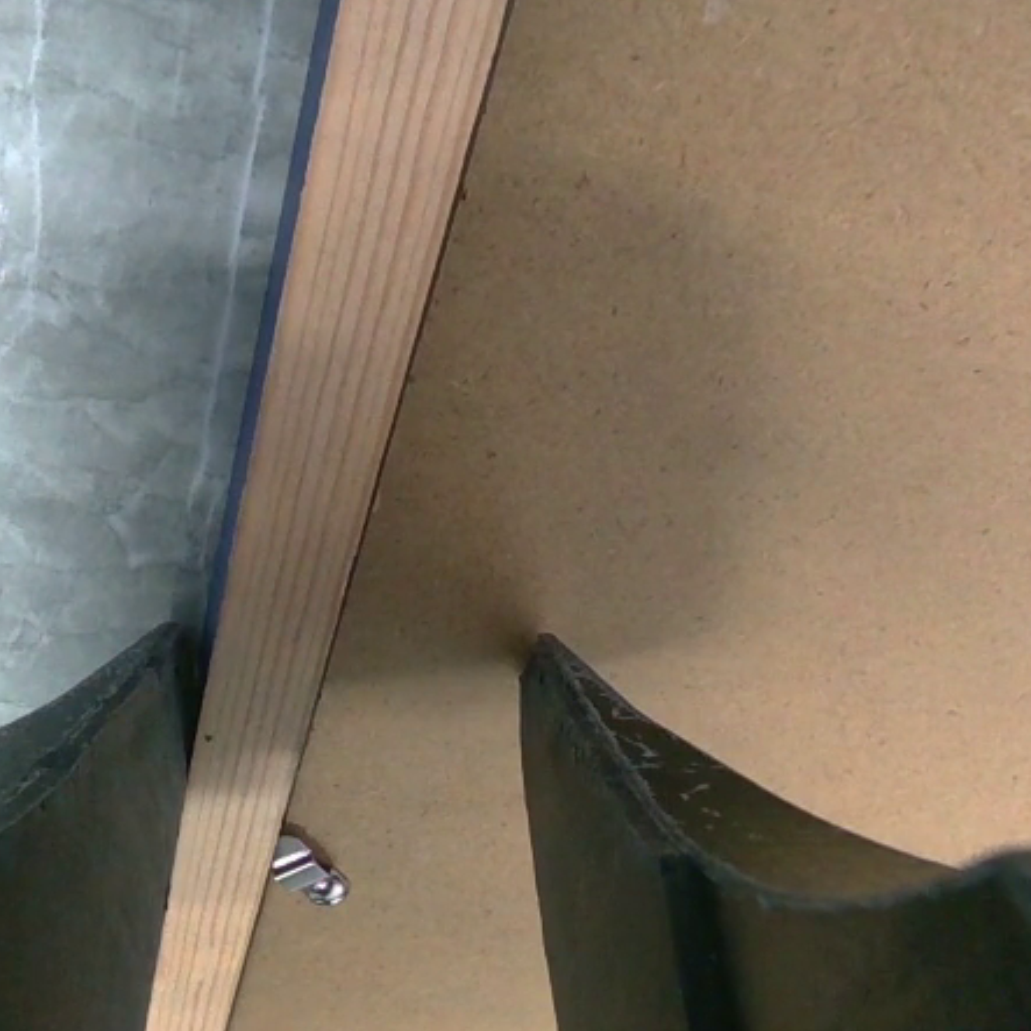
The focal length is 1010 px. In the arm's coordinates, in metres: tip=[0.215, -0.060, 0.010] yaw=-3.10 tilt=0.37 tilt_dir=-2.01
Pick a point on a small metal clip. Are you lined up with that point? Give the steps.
Small metal clip: at (306, 873)
Spot straight below the gripper: (359, 639)
Error right in the picture ≈ -0.011 m
Error up in the picture ≈ -0.048 m
Picture right, in the arm's axes = (cos(yaw), sin(yaw)) = (cos(-3.10), sin(-3.10)) = (-0.999, -0.042)
Picture up, in the arm's axes = (-sin(yaw), cos(yaw)) = (0.042, -0.999)
Move = error right × picture right + error up × picture up = -0.011 × (-0.999, -0.042) + (-0.048) × (0.042, -0.999) = (0.009, 0.048) m
Target = tip + move = (0.215, -0.060) + (0.009, 0.048) = (0.224, -0.012) m
Length of the move = √(0.009² + 0.048²) = 0.049 m
Lined up (within 0.02 m)? 0.049 ≥ 0.02, so no
